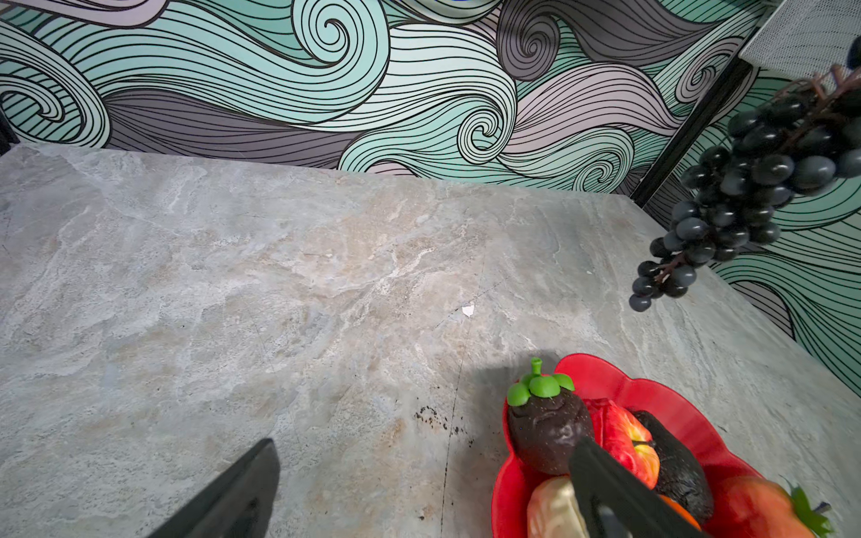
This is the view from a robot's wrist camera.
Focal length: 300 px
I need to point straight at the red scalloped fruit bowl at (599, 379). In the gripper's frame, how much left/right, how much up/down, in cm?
Shift 17.8 cm to the right and 13.4 cm down.
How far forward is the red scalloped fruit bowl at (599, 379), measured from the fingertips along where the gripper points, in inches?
Close to 6.4 in.
